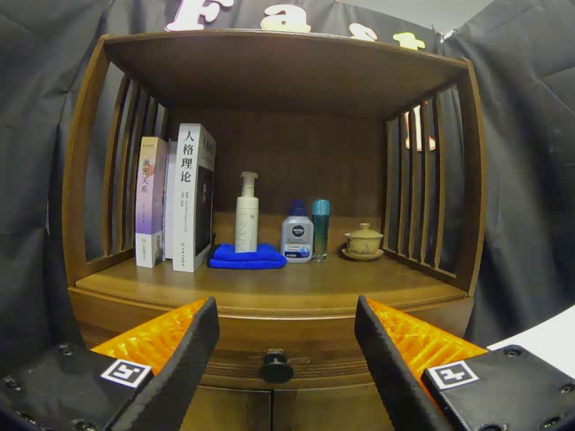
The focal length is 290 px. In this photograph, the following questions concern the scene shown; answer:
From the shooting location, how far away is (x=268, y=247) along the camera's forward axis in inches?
22.82

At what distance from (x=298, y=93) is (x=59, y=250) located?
35.17 inches

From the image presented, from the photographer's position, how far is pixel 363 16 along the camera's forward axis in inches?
37.26

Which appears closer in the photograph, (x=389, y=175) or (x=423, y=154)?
(x=423, y=154)

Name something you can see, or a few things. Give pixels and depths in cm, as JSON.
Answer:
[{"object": "round dark knob", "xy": [276, 366], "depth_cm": 27.1}, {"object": "small white bottle", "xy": [296, 234], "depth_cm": 55.1}, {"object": "white pump bottle", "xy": [247, 214], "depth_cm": 55.6}, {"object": "wooden countertop", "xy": [290, 284], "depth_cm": 41.7}, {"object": "countertop stand books", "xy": [185, 198], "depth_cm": 43.4}, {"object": "folded blue cloth", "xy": [247, 257], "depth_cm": 49.4}]

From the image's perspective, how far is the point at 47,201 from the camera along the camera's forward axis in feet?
2.241

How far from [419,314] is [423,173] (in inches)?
11.36

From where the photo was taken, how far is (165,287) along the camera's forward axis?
357 mm

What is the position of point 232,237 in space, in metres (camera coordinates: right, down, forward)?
(-0.124, 0.058, 0.652)

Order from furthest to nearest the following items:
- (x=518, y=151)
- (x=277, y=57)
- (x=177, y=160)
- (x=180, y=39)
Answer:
(x=518, y=151) > (x=177, y=160) > (x=277, y=57) > (x=180, y=39)

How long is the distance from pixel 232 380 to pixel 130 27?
1.233 m

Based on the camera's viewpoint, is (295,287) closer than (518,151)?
Yes

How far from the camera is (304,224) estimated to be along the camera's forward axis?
0.547m

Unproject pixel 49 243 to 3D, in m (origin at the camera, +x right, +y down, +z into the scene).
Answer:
(-0.765, 0.129, 0.699)

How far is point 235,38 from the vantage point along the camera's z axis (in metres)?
0.304

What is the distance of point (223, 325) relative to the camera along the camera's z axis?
0.303m

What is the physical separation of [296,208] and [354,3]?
46.44 inches

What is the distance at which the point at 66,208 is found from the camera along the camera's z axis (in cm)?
28.4
